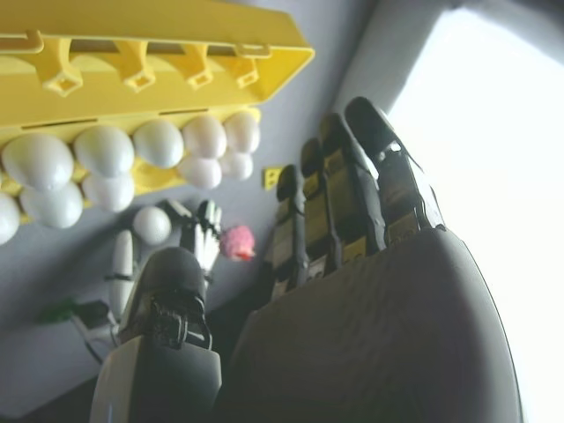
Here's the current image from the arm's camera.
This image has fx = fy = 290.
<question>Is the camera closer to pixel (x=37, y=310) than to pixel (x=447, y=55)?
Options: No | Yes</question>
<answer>No</answer>
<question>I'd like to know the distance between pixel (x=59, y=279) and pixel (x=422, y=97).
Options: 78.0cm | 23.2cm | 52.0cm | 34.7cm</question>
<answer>52.0cm</answer>
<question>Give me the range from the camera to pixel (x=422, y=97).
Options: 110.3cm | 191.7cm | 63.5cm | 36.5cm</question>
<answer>36.5cm</answer>
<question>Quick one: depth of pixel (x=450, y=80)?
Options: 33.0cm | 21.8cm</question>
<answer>33.0cm</answer>
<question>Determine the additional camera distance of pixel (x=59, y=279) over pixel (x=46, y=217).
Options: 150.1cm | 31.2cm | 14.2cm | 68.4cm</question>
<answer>14.2cm</answer>
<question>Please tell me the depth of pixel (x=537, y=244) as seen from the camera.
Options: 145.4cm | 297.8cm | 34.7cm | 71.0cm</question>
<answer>34.7cm</answer>
